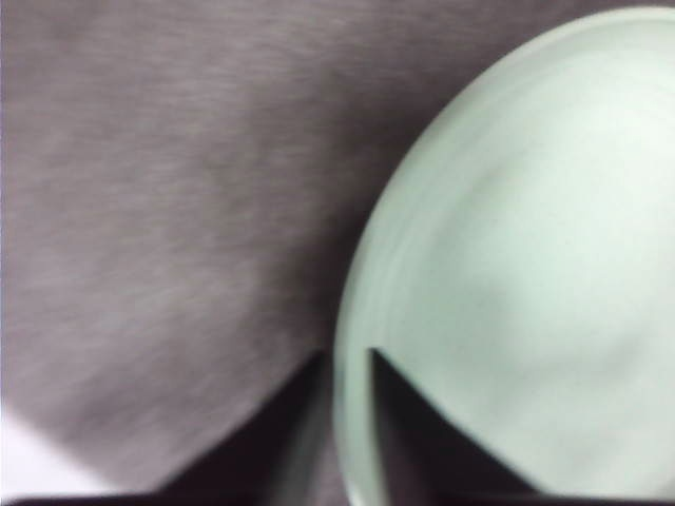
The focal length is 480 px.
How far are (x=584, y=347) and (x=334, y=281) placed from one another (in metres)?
0.090

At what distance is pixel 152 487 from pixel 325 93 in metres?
0.122

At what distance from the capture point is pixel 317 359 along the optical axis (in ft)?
0.386

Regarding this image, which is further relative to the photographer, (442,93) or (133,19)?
(442,93)

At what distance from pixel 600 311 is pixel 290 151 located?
0.116 meters

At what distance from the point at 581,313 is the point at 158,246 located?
5.31 inches

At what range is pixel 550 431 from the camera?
162 millimetres

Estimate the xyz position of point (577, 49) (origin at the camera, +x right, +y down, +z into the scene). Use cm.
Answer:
(6.5, -5.7, 13.4)

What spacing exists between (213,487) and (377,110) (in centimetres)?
10.6

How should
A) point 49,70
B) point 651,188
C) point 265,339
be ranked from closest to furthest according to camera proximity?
point 49,70
point 265,339
point 651,188

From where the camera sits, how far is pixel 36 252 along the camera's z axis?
120 mm

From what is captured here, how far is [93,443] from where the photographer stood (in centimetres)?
13.1

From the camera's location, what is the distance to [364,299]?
0.131m

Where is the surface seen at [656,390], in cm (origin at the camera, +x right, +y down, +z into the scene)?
(11.3, 5.1, 17.4)

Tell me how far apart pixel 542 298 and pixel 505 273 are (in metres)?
0.017

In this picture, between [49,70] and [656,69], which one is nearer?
[49,70]

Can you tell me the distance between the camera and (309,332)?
142mm

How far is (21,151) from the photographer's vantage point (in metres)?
0.116

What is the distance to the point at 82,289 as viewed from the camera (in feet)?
0.409

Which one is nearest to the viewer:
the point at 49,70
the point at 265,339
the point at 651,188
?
the point at 49,70

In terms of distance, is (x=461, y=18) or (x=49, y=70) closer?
(x=49, y=70)

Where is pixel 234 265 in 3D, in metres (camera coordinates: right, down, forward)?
(-0.031, 0.004, 0.134)

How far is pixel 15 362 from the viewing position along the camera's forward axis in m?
0.123
